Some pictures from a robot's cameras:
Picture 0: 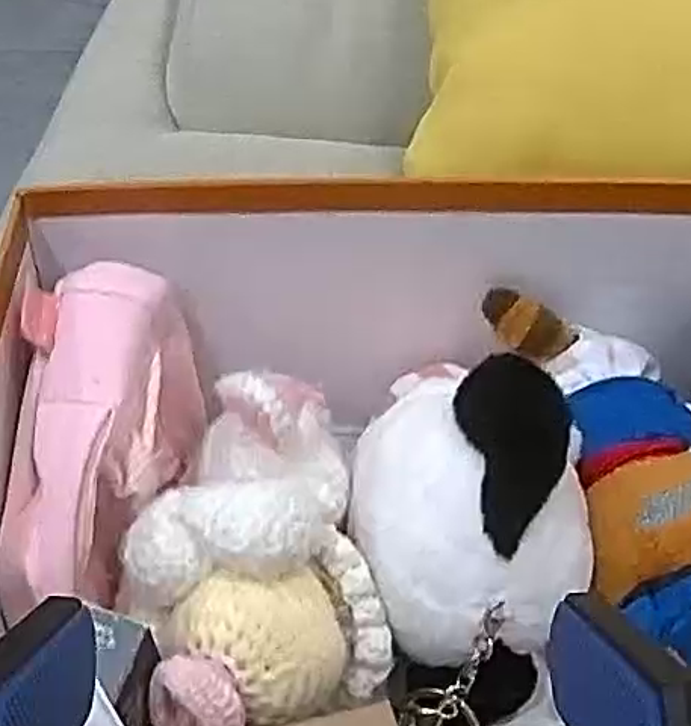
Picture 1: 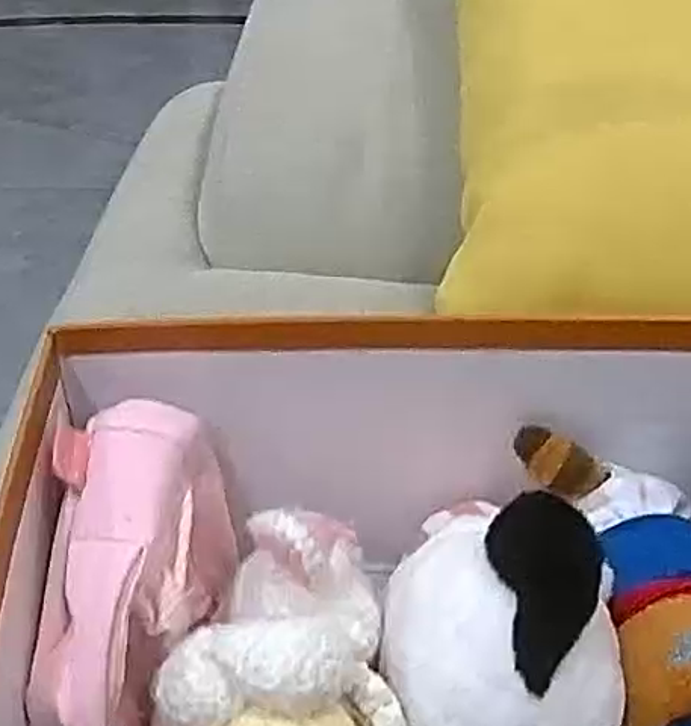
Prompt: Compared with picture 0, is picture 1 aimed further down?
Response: no

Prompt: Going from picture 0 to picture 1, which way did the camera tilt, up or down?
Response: up

